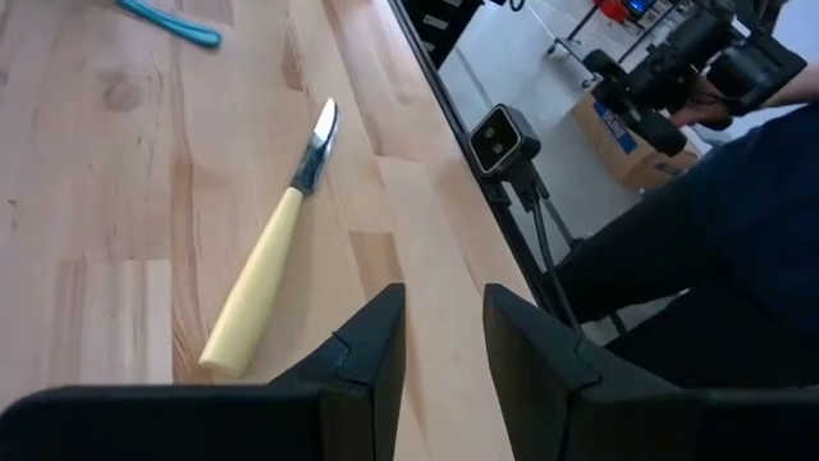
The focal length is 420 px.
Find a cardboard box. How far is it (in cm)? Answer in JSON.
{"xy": [644, 168], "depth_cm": 241.6}
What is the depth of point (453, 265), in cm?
27.6
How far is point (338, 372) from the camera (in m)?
0.062
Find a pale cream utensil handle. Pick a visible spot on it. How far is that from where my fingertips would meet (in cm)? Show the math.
Where the fingertips would meet: at (450, 307), depth ≈ 11.0 cm
Pale cream utensil handle: at (239, 327), depth ≈ 17.4 cm
Forward = object depth − fingertip depth = 17.4 − 11.0 = 6.4 cm
Right of the fingertips ≈ -8.3 cm
Down from the fingertips ≈ 2.0 cm
Straight-line distance = √(forward² + right² + down²) = √(6.4² + (-8.3)² + 2.0²) = 10.7 cm
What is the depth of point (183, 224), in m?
0.202
